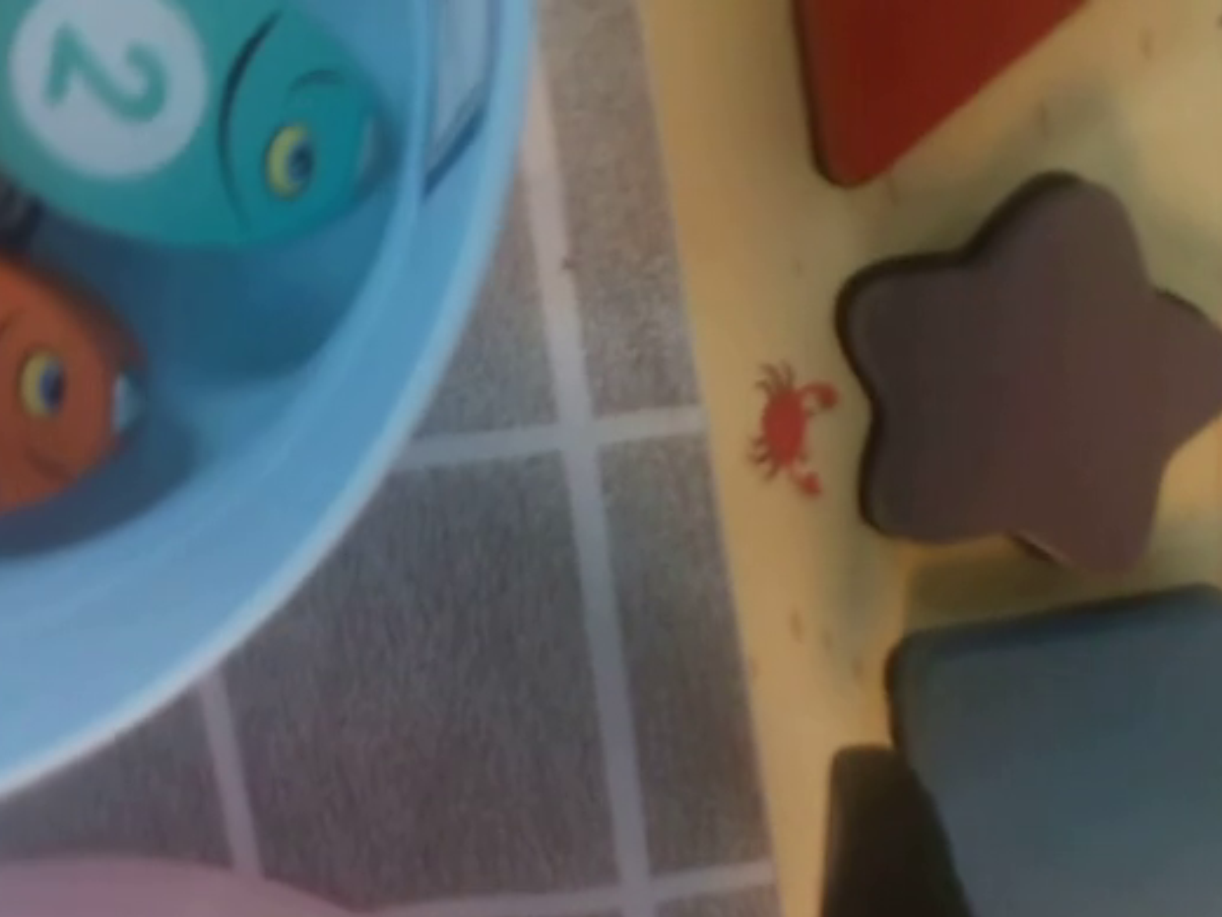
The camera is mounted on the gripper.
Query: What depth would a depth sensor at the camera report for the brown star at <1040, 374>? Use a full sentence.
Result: The brown star at <1040, 374> sits 5.2in from the camera.
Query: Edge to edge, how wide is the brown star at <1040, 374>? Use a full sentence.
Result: To fit around the brown star at <1040, 374>, the fingers should spread 1.3in.
